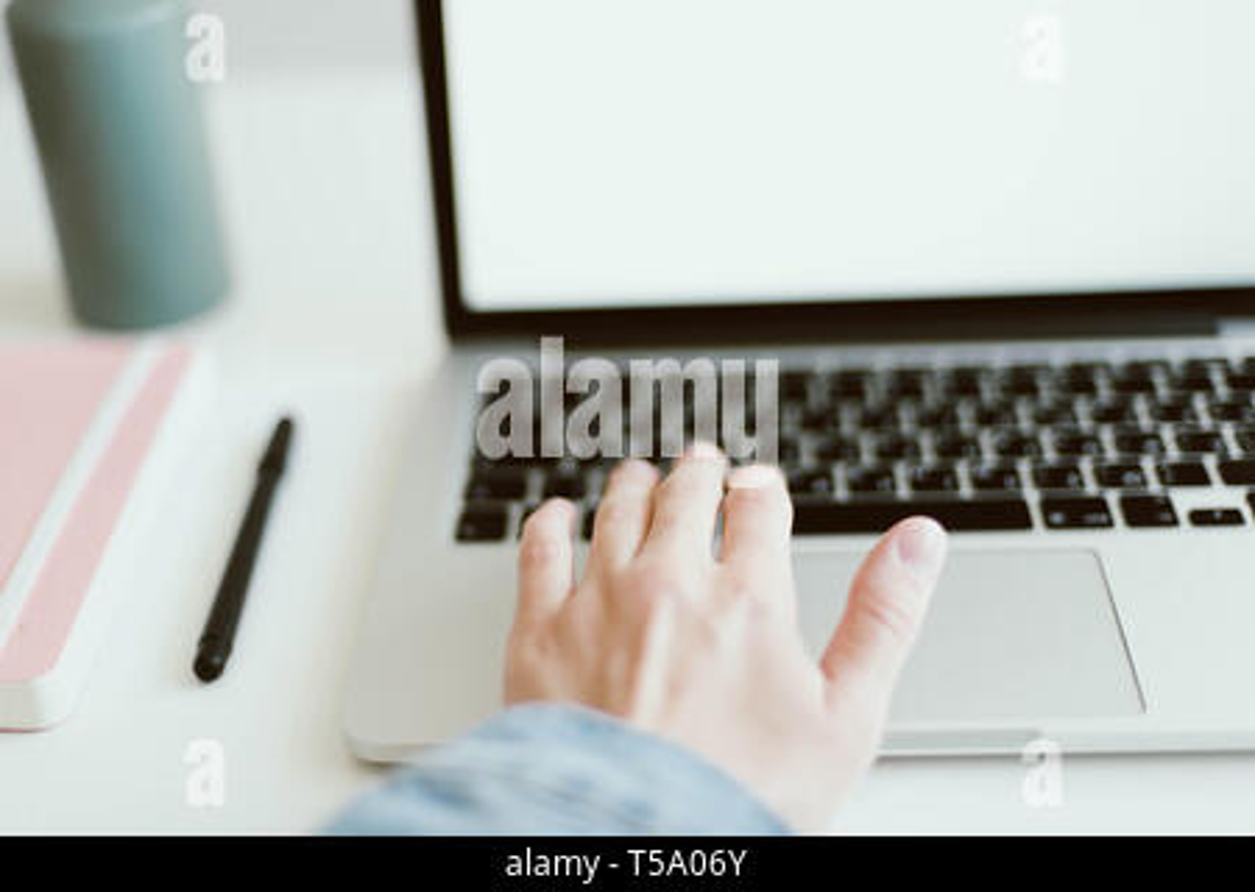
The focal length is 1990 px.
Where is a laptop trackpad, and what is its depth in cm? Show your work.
Location: (999, 639)
Endpoints: (801, 606), (1130, 664)
Apparent size = √((1130 - 801)² + (664 - 606)²) = 334 px
True size ≈ 9.8 cm
Depth = focal length × true size / apparent size = 1990 × 9.8 / 334 = 58.4 cm
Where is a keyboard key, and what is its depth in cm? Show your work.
Location: (907, 508)
Endpoints: (793, 517), (1027, 514)
Apparent size = √((1027 - 793)² + (517 - 514)²) = 234 px
True size ≈ 7.4 cm
Depth = focal length × true size / apparent size = 1990 × 7.4 / 234 = 62.9 cm
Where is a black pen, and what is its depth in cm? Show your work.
Location: (241, 561)
Endpoints: (204, 681), (288, 419)
Apparent size = √((288 - 204)² + (681 - 419)²) = 275 px
True size ≈ 8.6 cm
Depth = focal length × true size / apparent size = 1990 × 8.6 / 275 = 62.2 cm
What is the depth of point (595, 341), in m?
0.708
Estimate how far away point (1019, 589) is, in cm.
60.4
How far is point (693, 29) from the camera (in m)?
0.659
